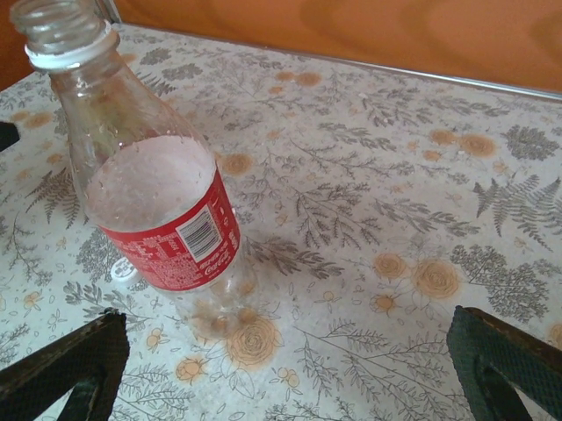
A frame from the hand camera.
Q: If the gripper moved left, as seen from its wrist camera, would that carry it toward the white cap at (126, 275)?
A: Yes.
Q: Would a depth camera at this viewpoint give the white cap at (126, 275) a greater depth reading than the red label at (182, 254)?
A: Yes.
Q: If the true camera distance of the white cap at (126, 275) were mistakenly recorded as the distance of the red label at (182, 254), would the recorded value for the red label at (182, 254) be too high or too low?
A: Too high.
Q: Judging by the camera image, is 'the gripper is not to the left of the red label at (182, 254)' true or false?
A: True.
